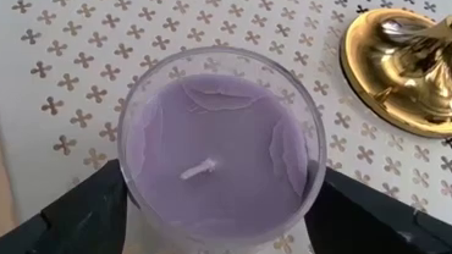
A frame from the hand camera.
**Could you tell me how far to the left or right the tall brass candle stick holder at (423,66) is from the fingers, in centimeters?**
8.8 cm right

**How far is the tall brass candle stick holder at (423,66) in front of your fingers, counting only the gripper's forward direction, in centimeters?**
6.3 cm

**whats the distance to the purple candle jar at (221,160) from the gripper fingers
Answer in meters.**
0.011 m

